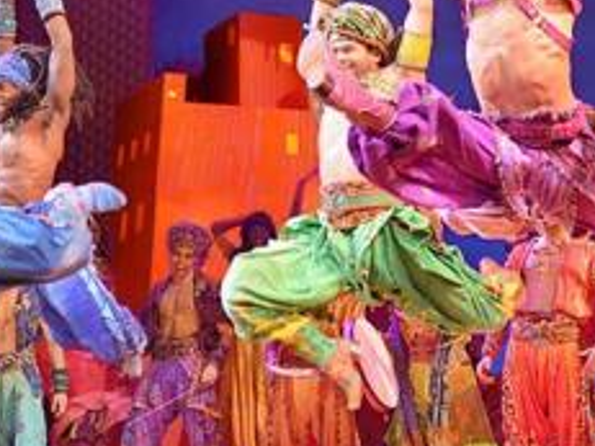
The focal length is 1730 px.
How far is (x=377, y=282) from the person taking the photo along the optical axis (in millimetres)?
4998

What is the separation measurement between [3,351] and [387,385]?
8.33 ft

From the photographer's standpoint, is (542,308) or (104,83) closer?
(542,308)

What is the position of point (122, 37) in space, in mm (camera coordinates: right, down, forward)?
(-1049, -1111, 10368)

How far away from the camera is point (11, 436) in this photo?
8.04m

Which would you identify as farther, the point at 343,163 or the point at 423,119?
the point at 343,163

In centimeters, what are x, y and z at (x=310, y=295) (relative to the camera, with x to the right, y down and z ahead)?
(4, 21, 504)

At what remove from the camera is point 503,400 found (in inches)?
285

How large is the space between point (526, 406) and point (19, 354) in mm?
2466

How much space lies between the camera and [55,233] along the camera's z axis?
4.91 meters

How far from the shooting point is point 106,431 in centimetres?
881

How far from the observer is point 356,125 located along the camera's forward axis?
169 inches

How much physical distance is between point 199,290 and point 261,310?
350 cm

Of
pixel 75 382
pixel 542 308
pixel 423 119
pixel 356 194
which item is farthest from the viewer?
pixel 75 382

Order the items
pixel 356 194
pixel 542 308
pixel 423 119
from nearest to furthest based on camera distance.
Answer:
1. pixel 423 119
2. pixel 356 194
3. pixel 542 308

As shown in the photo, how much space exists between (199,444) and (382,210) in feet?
9.95

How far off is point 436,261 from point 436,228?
28 centimetres

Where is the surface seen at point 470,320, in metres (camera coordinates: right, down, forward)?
(0.49, 0.28, 4.96)

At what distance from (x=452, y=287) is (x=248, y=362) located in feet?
12.2

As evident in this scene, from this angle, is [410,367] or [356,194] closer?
[356,194]

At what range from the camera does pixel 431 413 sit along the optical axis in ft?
24.4

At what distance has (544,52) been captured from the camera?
459 cm

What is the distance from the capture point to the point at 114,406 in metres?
8.62
